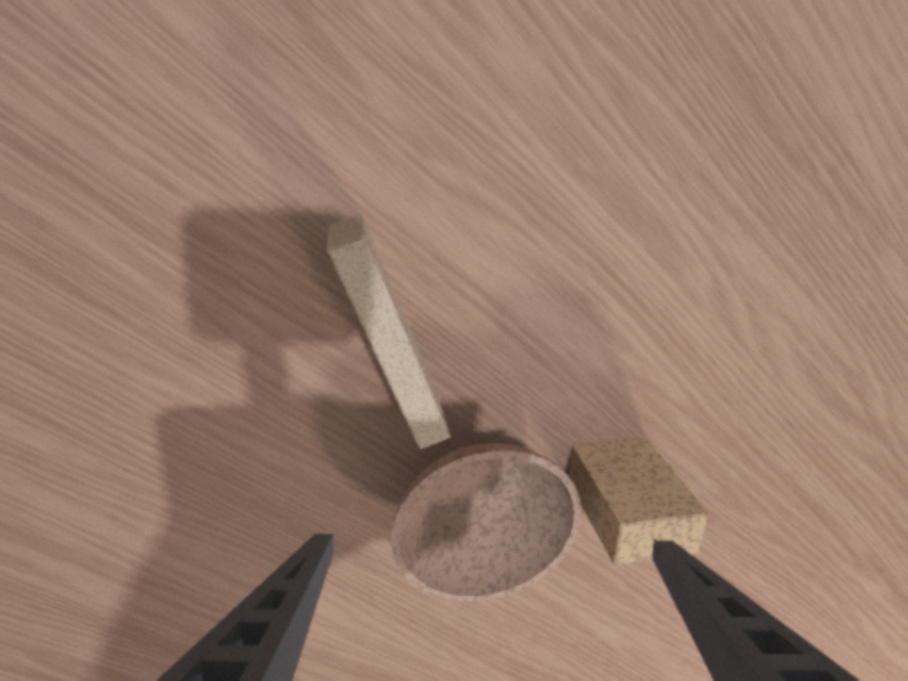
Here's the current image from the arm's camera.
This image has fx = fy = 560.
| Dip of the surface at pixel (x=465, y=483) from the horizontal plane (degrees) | 0 deg |
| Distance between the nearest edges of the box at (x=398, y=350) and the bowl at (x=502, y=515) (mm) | 13 mm |
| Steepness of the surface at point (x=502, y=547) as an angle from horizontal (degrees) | 51 deg |
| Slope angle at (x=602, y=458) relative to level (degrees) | 90 deg |
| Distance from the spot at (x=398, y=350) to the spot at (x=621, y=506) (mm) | 110 mm |
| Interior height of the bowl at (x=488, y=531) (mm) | 25 mm |
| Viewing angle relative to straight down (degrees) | 27 deg |
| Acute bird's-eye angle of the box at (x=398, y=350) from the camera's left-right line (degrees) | 71 deg |
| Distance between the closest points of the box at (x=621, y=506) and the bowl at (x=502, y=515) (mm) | 5 mm |
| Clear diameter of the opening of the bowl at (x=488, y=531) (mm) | 74 mm |
